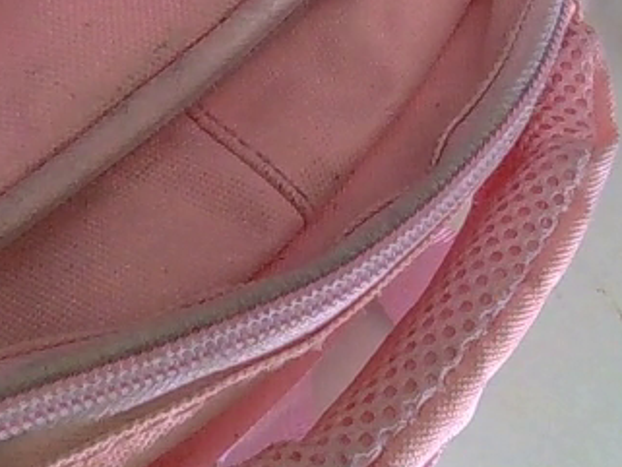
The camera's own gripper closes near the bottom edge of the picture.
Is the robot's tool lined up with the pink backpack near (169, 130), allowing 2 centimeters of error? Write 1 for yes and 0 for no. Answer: 0
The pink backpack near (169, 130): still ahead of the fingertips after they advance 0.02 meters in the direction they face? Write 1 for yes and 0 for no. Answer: 1
